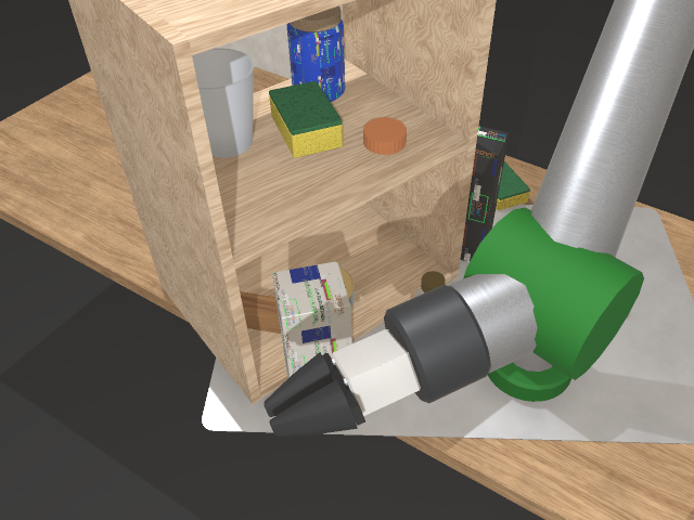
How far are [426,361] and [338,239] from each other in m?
0.629

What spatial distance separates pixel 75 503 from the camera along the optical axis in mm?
1453

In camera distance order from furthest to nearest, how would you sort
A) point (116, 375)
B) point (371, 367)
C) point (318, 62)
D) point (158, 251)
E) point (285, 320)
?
point (116, 375), point (158, 251), point (318, 62), point (285, 320), point (371, 367)

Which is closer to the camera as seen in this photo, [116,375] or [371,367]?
[371,367]

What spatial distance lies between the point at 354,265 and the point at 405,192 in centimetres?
13.5

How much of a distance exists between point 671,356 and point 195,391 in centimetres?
110.5

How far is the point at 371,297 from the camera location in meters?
0.977

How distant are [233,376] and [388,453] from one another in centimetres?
72.4

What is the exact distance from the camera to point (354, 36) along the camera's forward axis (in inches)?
36.77

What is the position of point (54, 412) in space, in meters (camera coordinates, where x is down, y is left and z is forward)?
(0.355, 0.681, 1.611)

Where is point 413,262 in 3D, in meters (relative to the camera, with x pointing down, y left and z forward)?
(0.004, -0.101, 1.024)

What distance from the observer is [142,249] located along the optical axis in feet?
3.537

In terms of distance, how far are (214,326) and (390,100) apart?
0.374 meters

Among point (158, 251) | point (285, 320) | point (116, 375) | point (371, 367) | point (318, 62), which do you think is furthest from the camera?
point (116, 375)

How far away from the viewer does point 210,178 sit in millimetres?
616

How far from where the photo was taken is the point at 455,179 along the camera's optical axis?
888 millimetres

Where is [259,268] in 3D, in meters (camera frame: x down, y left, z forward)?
(0.012, 0.131, 1.024)

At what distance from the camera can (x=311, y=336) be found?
0.720m

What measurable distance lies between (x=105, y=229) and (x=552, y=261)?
33.23 inches

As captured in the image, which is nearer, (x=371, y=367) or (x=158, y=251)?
(x=371, y=367)

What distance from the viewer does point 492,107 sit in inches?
97.42

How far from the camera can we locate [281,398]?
0.475m
